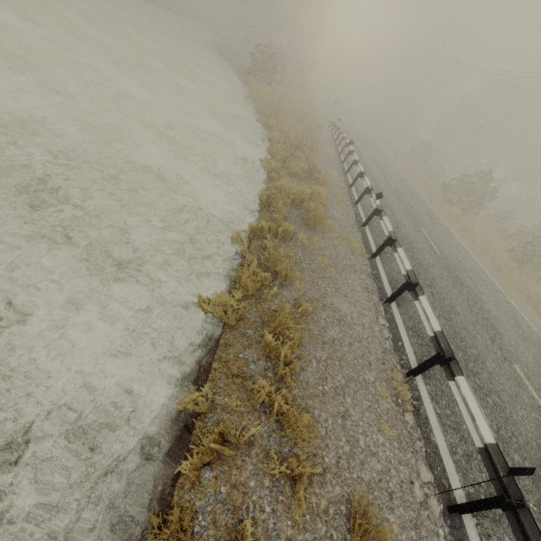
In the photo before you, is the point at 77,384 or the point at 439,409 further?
the point at 439,409

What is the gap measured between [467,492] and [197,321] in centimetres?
470

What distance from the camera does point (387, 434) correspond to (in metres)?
4.16

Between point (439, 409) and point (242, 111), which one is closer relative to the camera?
point (439, 409)

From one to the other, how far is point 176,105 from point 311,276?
445 inches

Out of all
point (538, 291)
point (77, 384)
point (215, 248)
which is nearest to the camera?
point (77, 384)

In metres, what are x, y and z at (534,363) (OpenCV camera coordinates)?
(7.47, 2.64, 7.65)

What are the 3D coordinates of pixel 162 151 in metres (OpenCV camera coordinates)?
(-3.48, -3.83, 8.73)

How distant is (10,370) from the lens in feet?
10.4

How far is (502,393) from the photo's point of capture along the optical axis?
5863 millimetres

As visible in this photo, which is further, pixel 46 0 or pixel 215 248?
pixel 46 0

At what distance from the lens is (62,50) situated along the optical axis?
11289mm

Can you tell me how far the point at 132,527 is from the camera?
2.57 metres

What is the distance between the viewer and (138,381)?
362 centimetres

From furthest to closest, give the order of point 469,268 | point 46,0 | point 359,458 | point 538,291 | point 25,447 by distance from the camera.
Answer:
point 46,0, point 538,291, point 469,268, point 359,458, point 25,447

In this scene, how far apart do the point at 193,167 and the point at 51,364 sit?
7.01 m

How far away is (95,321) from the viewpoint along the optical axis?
3.98m

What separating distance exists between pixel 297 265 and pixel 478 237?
17.1 metres

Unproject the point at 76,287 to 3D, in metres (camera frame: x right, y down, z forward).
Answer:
(-3.05, 0.27, 4.25)

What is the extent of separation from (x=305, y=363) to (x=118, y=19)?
29.0 m
